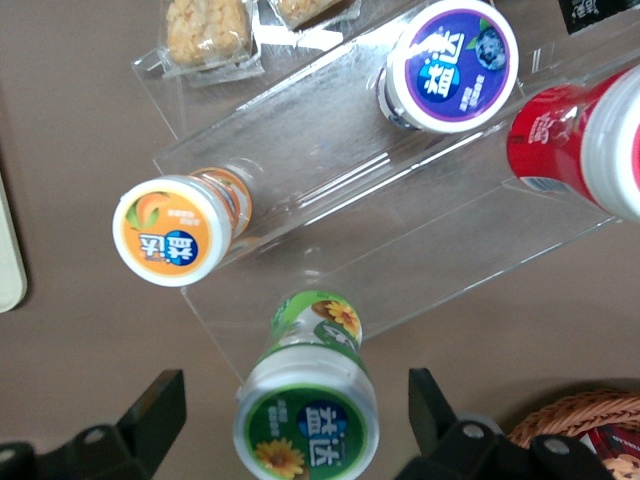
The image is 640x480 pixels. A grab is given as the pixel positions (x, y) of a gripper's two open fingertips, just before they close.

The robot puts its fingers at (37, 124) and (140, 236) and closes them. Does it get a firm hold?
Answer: No

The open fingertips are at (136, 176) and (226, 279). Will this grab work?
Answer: Yes

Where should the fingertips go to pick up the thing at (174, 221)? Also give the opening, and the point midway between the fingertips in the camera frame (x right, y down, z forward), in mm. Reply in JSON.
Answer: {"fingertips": [[152, 161], [224, 281]], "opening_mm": 76, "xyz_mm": [-75, -10, 214]}

